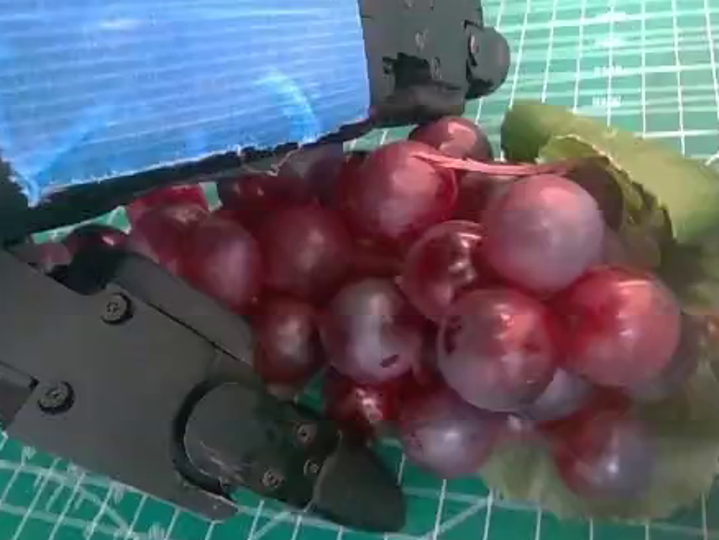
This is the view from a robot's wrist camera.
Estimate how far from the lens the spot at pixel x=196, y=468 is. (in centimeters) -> 9.3 cm
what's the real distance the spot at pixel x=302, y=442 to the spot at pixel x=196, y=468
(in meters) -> 0.018 m
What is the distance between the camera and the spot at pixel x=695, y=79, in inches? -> 8.4 in
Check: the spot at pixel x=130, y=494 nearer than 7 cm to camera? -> No
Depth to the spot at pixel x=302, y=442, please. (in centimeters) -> 10.3 cm
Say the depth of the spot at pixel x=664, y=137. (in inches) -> 7.8 in
